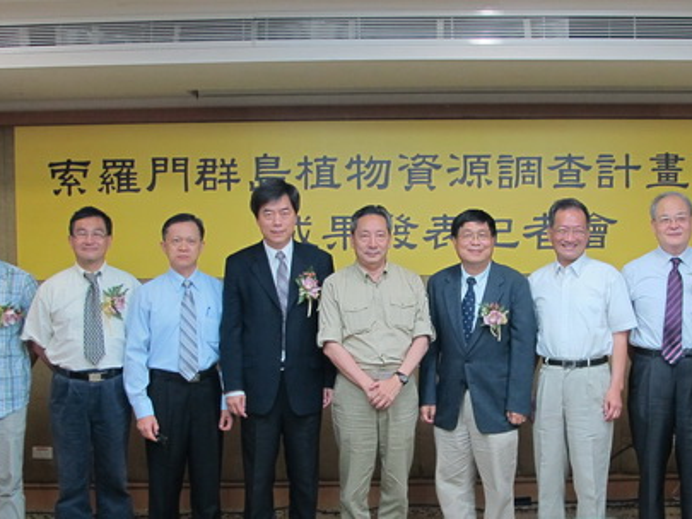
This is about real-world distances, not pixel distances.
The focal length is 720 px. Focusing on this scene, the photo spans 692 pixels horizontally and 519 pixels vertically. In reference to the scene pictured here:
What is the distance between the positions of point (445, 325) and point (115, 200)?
6.75 feet

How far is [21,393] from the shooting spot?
3.26m

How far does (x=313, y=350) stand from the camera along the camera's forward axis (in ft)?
10.0

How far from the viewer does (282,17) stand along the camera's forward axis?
318 cm

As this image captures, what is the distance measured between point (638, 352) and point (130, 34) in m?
2.66

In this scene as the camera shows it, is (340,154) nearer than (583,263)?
No

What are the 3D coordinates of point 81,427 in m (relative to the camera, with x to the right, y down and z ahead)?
(-1.17, 0.74, 3.18)

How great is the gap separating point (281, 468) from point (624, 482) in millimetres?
1933

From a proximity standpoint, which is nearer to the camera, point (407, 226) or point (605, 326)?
point (605, 326)

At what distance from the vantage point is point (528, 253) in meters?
4.04

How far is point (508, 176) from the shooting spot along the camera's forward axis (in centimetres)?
403

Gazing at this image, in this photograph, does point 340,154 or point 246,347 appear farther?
point 340,154

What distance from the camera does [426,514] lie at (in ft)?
13.0

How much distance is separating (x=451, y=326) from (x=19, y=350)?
1.95m

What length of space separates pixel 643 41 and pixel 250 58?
68.4 inches

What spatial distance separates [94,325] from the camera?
10.4 feet

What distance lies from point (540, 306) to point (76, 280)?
2.05 metres

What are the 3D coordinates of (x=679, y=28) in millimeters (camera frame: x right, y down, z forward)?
(1468, -1020, 3200)

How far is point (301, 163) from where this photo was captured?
402 centimetres

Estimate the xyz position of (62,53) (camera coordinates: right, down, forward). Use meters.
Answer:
(-1.27, -0.92, 3.22)

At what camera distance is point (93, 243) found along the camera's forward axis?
10.5 ft
